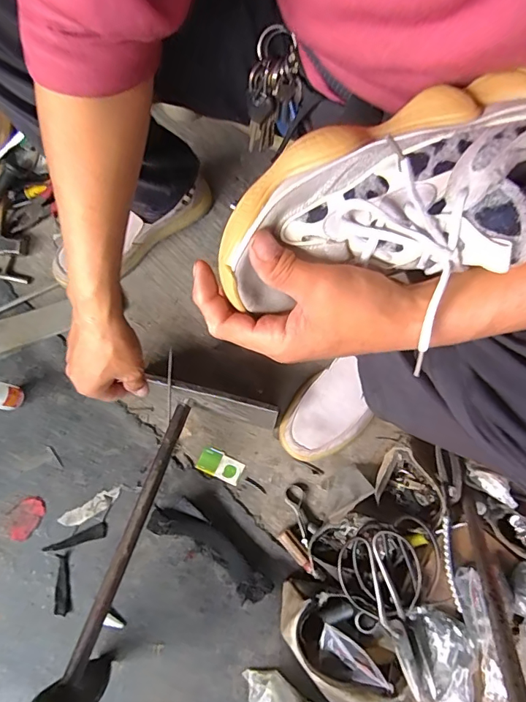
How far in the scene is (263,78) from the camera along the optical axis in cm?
38.7

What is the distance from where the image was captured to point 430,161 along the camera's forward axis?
0.843 ft

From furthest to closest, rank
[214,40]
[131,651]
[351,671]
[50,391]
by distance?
[50,391]
[131,651]
[351,671]
[214,40]

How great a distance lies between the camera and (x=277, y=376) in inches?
26.51

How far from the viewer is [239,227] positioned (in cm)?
29.0

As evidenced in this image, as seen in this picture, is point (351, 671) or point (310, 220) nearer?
point (310, 220)

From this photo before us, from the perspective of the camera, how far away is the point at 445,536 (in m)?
0.549

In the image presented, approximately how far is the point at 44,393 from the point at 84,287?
325 mm

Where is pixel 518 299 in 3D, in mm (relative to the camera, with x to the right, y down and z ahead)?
(146, -30, 266)

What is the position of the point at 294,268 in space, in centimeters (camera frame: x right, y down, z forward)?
(2.0, -5.1, 28.6)

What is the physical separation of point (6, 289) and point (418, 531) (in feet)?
2.191

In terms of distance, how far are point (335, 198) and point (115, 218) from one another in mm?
198

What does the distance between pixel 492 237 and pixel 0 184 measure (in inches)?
27.07

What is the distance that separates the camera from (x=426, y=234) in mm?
256

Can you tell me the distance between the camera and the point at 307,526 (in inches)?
24.16

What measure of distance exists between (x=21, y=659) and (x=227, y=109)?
67.1 centimetres

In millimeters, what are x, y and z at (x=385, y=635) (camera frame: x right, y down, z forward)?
(136, 316, 516)

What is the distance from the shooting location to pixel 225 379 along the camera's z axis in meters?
0.678

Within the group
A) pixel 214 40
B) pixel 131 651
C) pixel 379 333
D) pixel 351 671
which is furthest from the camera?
pixel 131 651

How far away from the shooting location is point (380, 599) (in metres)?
0.516

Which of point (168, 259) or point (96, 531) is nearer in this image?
point (96, 531)

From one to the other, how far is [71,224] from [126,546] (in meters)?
0.363

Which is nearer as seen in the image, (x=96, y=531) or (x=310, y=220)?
(x=310, y=220)
